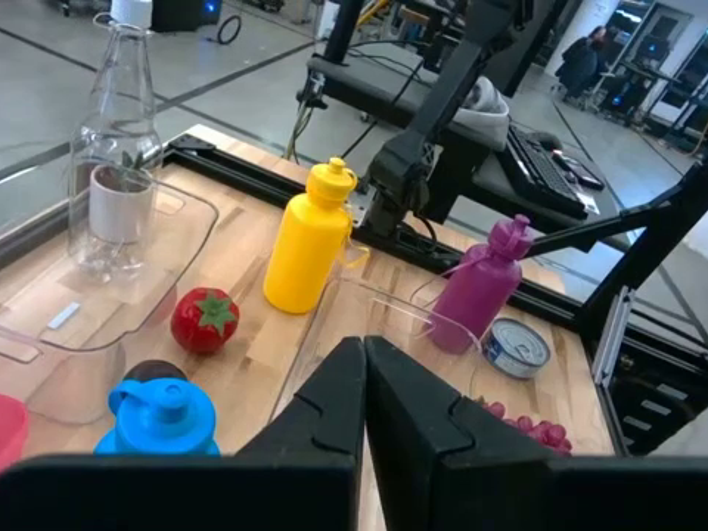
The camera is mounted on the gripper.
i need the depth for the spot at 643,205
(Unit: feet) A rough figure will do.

2

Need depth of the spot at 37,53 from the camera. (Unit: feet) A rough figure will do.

10

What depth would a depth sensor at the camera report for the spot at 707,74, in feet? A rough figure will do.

16

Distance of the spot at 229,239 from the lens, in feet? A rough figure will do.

2

